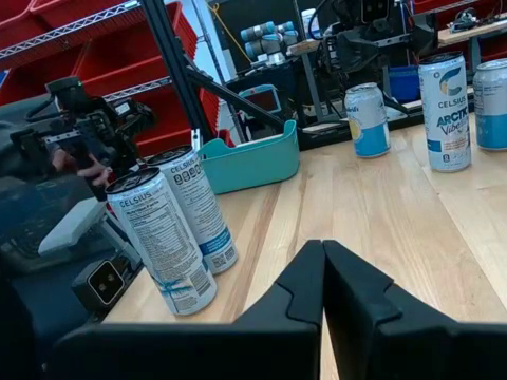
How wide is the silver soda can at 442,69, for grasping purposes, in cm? I'd estimate 5.8 centimeters.
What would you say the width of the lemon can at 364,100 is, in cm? Looks like 6.4 centimeters.
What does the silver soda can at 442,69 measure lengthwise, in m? I'd guess 0.160 meters.
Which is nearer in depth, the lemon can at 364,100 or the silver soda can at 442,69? the silver soda can
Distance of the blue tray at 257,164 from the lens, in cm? The depth is 63.2 centimeters.
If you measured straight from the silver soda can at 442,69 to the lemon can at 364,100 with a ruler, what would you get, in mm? ~159 millimeters
